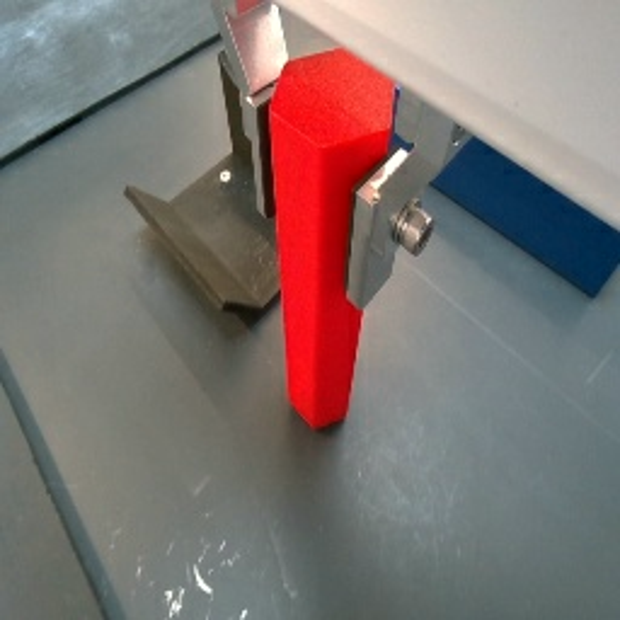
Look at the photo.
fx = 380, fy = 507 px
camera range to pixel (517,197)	27.4 cm.
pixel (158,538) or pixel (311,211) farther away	Pixel (158,538).
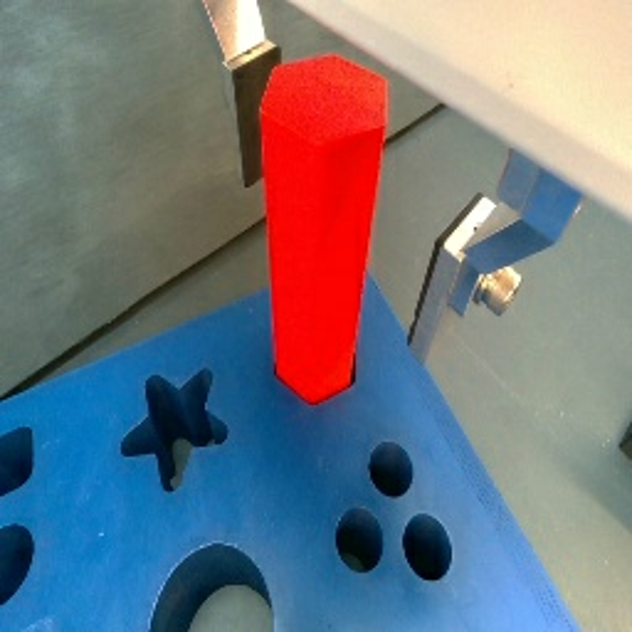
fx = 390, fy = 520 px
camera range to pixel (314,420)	17.2 cm.
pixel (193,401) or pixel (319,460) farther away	Pixel (193,401).
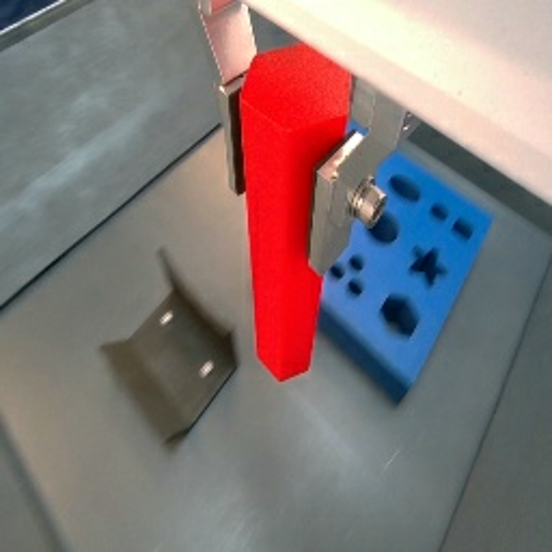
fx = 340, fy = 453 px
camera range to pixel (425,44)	6.2 cm.
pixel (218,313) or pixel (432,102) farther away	Pixel (218,313).
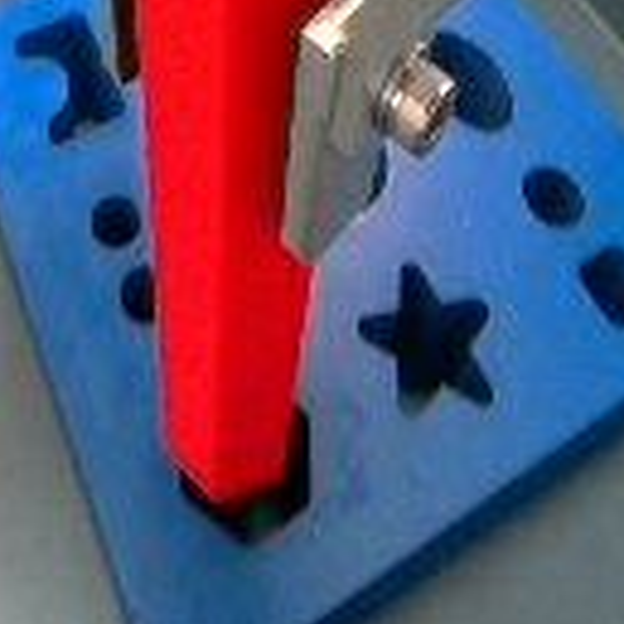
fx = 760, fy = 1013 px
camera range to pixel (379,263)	27.1 cm.
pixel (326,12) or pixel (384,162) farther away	Pixel (384,162).
